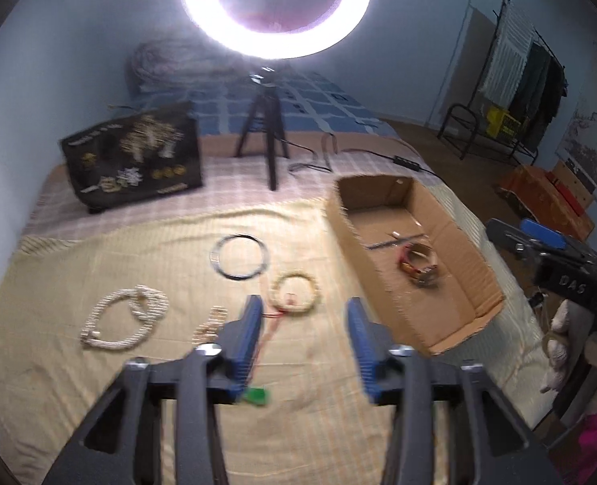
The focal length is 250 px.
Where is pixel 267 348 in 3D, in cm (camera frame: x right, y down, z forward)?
(-3.2, 11.0, 23.9)

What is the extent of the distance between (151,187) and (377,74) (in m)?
1.801

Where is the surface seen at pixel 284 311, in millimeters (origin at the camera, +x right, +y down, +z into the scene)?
(-16, 77, 269)

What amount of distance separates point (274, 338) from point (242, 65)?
1.086 m

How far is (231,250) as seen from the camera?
31.5 centimetres

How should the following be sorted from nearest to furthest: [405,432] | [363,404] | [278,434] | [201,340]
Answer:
[405,432] → [278,434] → [363,404] → [201,340]

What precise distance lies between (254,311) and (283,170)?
15.30 inches

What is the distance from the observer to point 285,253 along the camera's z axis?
0.322 metres

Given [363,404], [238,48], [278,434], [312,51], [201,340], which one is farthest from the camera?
[312,51]

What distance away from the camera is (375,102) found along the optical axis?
164.8cm

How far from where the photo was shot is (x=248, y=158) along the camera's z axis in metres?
0.466

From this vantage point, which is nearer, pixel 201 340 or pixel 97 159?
pixel 201 340

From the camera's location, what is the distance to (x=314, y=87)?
100.3 cm

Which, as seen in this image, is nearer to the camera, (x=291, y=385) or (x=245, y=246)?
(x=291, y=385)

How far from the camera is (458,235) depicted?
31.5cm

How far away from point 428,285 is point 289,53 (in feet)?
1.289

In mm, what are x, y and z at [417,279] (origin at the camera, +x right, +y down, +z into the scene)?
(160, 50, 306)

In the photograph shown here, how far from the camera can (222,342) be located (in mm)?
79

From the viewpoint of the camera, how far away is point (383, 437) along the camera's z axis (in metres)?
0.184

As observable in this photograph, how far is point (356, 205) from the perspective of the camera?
386mm

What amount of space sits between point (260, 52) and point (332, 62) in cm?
145.3

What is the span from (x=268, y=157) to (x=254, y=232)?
14.1 cm
